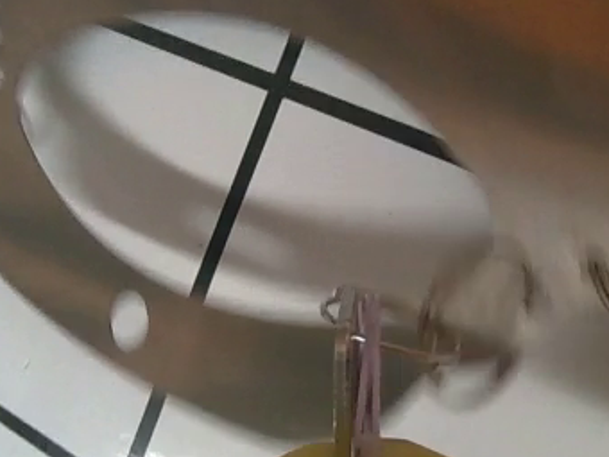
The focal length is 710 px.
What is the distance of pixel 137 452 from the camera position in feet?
0.54

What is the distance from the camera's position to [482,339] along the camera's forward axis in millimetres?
133

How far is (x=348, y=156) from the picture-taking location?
14.5 cm

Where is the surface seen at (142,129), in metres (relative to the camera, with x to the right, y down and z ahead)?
(-0.037, -0.023, 0.166)

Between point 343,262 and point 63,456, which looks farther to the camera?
point 63,456

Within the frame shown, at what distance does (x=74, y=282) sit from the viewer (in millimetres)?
172

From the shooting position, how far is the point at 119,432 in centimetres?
16.6

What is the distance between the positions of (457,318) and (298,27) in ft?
0.23

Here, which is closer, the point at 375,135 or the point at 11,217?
the point at 375,135

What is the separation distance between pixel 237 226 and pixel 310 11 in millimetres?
48

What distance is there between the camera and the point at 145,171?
0.17 m

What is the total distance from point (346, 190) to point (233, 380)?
0.157 feet

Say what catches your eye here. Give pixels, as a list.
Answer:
- keyring (525, 0)

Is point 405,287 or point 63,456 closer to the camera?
point 405,287

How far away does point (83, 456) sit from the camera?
0.17 meters

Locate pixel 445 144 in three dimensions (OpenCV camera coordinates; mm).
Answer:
(28, -17, 137)

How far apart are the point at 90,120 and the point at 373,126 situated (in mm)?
71

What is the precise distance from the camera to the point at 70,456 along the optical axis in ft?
0.56
